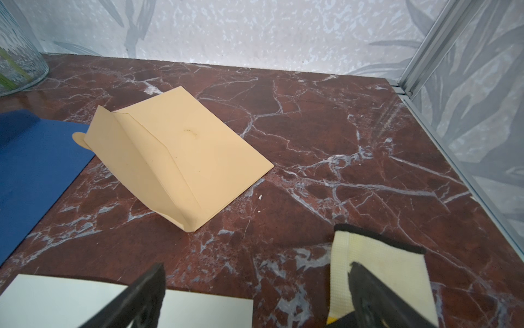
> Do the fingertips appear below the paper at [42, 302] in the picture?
No.
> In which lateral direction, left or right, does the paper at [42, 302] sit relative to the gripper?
From what I can see, left.
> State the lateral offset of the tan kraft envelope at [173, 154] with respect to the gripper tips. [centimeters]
My estimate is 10.2 cm left.
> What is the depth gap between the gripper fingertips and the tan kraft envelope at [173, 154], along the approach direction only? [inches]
Approx. 5.6 in.
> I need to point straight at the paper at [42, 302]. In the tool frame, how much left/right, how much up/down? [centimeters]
It's 15.7 cm left and 5.6 cm down.
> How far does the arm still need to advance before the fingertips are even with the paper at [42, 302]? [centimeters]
1.5 cm more.
